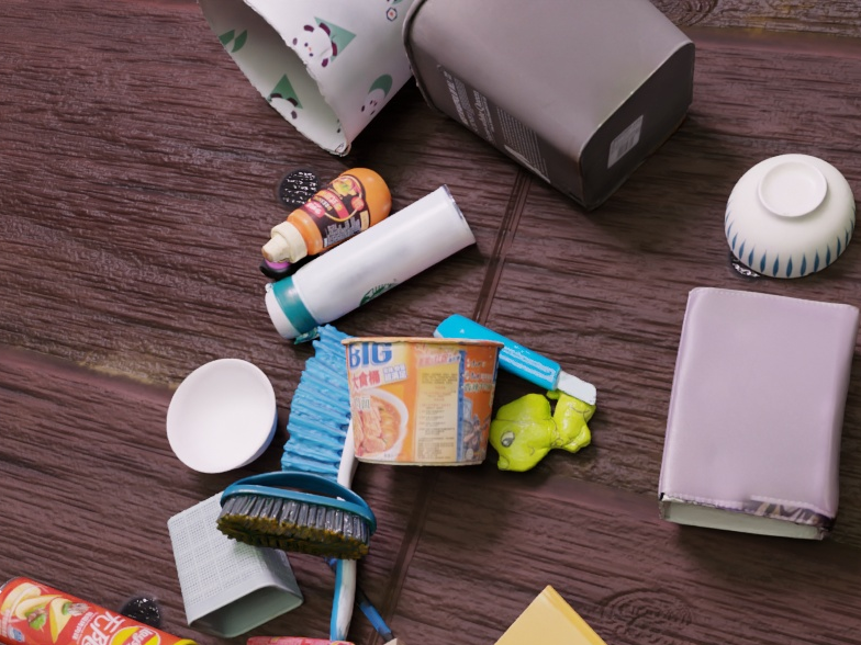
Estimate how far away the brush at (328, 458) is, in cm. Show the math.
Edges: (324, 325), (330, 638)
True size across the view ≈ 30.3 cm
Apparent size = √((330 - 324)² + (638 - 325)²) = 313 px
Focal length ≈ 1010 px
Distance = focal length × true size / apparent size = 1010 × 30.3 / 313 = 97.8 cm
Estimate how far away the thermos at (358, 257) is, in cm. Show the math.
Edges: (272, 321), (463, 214)
True size across the view ≈ 22.6 cm
Apparent size = √((463 - 272)² + (321 - 214)²) = 219 px
Distance = focal length × true size / apparent size = 1010 × 22.6 / 219 = 104.2 cm
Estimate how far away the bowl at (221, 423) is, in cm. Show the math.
Edges: (221, 358), (221, 473)
True size across the view ≈ 11.7 cm
Apparent size = 473 - 358 = 115 px
Distance = focal length × true size / apparent size = 1010 × 11.7 / 115 = 102.8 cm
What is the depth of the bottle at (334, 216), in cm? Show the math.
Edges: (262, 254), (386, 183)
True size across the view ≈ 14.9 cm
Apparent size = √((386 - 262)² + (254 - 183)²) = 143 px
Distance = focal length × true size / apparent size = 1010 × 14.9 / 143 = 105.2 cm
